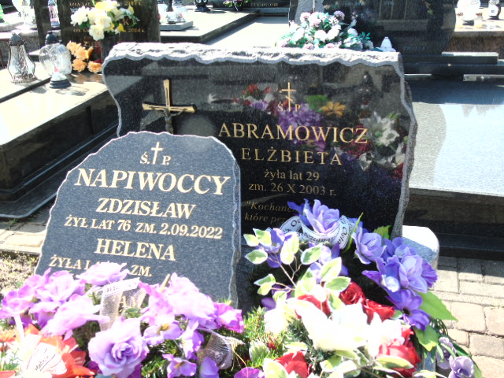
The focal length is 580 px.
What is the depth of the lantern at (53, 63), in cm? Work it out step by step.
Opposite edges: (47, 32), (69, 86)
Actual size ≈ 38.2 cm
Apparent size = √((69 − 47)² + (86 − 32)²) = 58 px
Depth = focal length × actual size ÷ apparent size = 580 × 38.2 ÷ 58 = 382.0 cm
